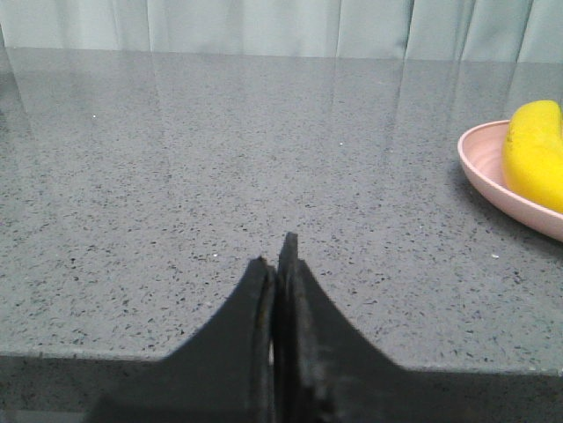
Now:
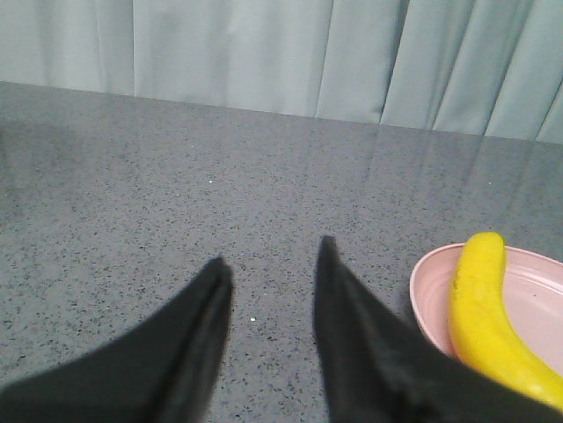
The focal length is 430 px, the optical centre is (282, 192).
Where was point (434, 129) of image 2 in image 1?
[462, 59]
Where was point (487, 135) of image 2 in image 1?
[521, 61]
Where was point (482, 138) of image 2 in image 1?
[516, 64]
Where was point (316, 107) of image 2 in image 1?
[336, 48]
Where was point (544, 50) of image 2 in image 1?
out of view
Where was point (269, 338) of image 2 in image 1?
[307, 202]
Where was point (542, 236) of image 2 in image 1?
out of view
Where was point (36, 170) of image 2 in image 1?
[55, 100]
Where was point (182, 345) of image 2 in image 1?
on the gripper
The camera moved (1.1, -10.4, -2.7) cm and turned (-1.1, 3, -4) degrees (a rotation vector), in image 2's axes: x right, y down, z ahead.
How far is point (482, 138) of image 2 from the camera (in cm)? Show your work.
Match in image 1: (516, 64)
Lens distortion: small
Corrected for the turn = (516, 64) rotated by (1.1, -3, 4) degrees = (497, 74)
Shift in y = 74 - 138 = -64 px
Pixels from centre = 74 - 192 = -118 px
Depth = (focal length × move down - pixels from centre × move ahead) / shift = (430 × (-10.4) - (-118) × (-2.7)) / (-64) = (-4472 - 318.6) / (-64) = -4790.6 / (-64) = 74.9 cm
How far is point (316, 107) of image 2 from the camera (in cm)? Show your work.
Match in image 1: (336, 48)
Lens distortion: small
Corrected for the turn = (336, 48) rotated by (1.1, -3, 4) degrees = (324, 43)
Shift in y = 43 - 107 = -64 px
Pixels from centre = 43 - 192 = -149 px
Depth = (focal length × move down - pixels from centre × move ahead) / shift = (430 × (-10.4) - (-149) × (-2.7)) / (-64) = (-4472 - 402.3) / (-64) = -4874.3 / (-64) = 76.2 cm
